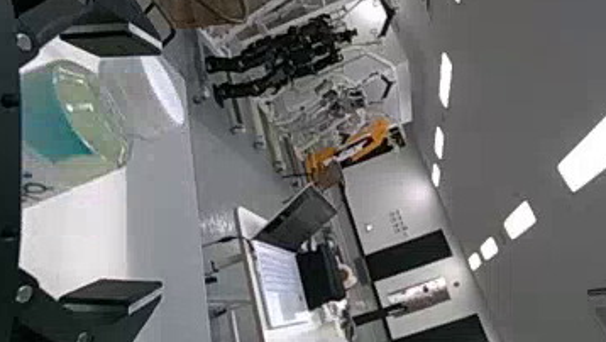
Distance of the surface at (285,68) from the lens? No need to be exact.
Estimated at 3.26 m.

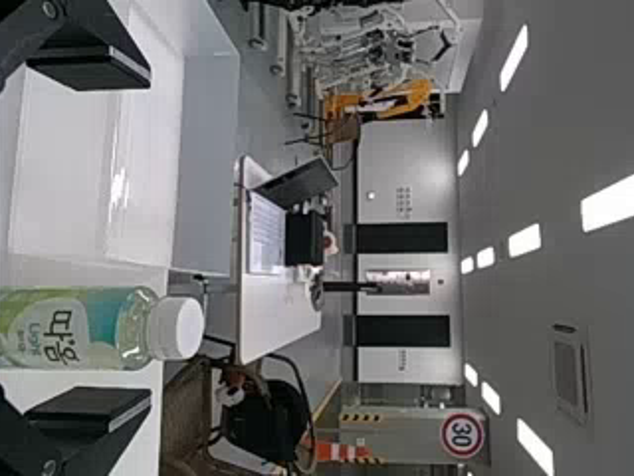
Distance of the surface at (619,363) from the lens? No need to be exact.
Estimated at 2.82 m.

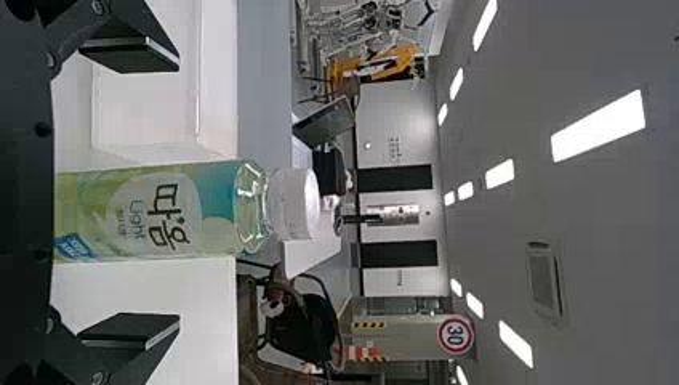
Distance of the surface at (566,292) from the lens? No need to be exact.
Estimated at 3.25 m.

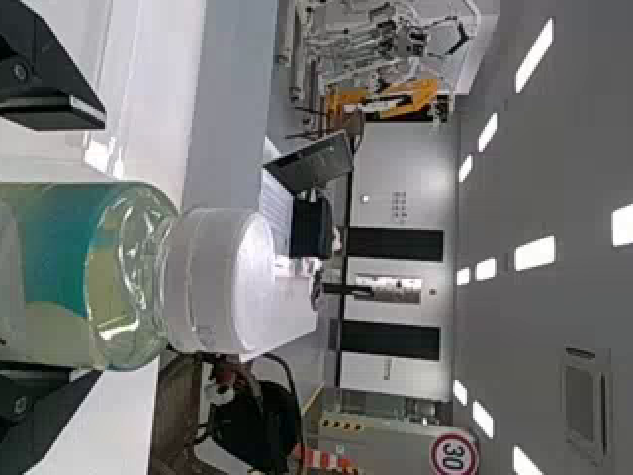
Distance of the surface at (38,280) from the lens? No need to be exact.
Estimated at 0.11 m.

